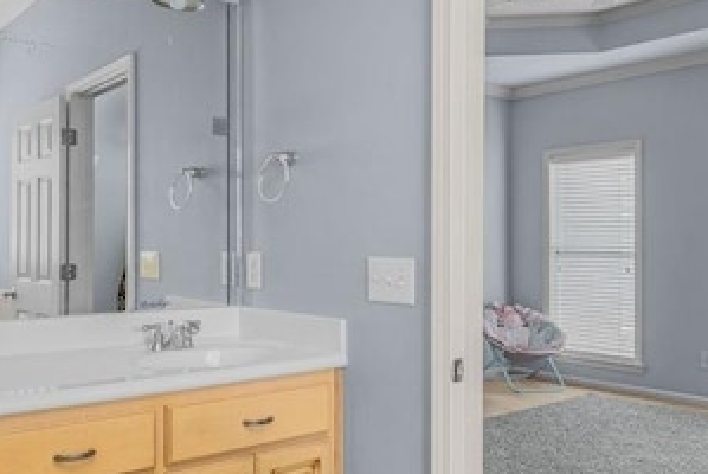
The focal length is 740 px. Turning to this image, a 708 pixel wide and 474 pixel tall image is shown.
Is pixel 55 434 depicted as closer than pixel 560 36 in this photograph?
Yes

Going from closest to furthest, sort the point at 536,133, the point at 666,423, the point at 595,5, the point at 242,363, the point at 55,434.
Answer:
the point at 55,434
the point at 242,363
the point at 595,5
the point at 666,423
the point at 536,133

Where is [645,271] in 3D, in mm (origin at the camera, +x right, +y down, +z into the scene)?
(2208, 261, 5980)

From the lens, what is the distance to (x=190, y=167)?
2466 mm

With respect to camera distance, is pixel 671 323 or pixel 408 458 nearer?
pixel 408 458

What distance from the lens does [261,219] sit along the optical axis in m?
2.45

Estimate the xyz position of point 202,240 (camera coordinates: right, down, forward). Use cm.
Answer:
(-52, 1, 248)

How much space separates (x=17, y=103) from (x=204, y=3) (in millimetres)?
735

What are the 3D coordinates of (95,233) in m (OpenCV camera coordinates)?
(-0.80, -0.01, 2.22)

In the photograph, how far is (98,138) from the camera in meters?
2.24

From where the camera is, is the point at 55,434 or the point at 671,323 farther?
the point at 671,323

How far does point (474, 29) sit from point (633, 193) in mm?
4596

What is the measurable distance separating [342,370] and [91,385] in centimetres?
78

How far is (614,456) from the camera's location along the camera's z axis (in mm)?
4295

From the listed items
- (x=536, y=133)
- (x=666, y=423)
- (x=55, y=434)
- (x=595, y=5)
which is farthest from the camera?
(x=536, y=133)

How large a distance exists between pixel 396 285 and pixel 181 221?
0.84 m

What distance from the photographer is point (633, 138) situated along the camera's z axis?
19.8ft

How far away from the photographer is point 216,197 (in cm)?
251

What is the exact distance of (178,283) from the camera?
2.41 meters

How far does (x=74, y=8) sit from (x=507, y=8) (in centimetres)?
350

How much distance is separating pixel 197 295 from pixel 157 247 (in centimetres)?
21

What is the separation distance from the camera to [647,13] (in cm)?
514

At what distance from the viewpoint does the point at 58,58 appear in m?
2.15
